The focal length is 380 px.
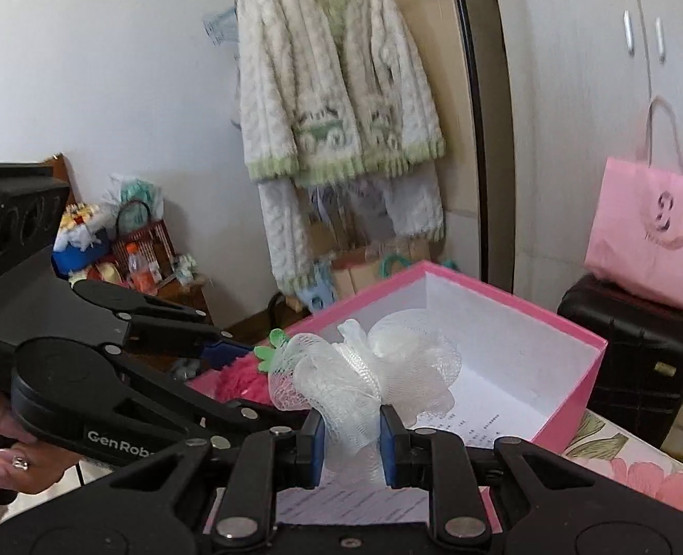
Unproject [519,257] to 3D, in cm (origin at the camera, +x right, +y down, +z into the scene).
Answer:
(48.7, -6.7, 98.3)

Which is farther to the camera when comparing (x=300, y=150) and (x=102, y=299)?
(x=300, y=150)

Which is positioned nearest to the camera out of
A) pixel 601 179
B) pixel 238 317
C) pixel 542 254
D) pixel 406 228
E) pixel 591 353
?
pixel 591 353

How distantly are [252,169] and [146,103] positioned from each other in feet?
2.24

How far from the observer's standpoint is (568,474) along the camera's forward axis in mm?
66

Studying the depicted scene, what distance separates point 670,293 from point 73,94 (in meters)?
1.77

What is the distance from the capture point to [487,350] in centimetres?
35.3

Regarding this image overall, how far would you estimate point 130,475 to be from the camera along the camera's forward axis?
0.210 feet

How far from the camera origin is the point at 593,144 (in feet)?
2.33

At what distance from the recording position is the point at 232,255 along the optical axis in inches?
61.73

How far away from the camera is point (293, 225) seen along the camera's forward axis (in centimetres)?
103.5

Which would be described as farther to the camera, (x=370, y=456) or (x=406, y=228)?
(x=406, y=228)

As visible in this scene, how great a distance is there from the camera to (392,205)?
1.24m

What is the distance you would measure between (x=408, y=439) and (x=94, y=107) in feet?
4.83

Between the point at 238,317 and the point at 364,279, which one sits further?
the point at 238,317

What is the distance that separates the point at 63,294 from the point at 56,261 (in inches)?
44.44

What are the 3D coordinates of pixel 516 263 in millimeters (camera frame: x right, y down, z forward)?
(485, -50, 1003)

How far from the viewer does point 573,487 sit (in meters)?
0.06

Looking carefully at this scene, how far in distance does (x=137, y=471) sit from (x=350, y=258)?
4.109 feet

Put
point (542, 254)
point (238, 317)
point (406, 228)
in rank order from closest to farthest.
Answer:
point (542, 254), point (406, 228), point (238, 317)

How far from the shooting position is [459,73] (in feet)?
3.21

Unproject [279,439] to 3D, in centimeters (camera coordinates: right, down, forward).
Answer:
(-1.7, 4.3, 9.6)

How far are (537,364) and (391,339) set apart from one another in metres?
0.21
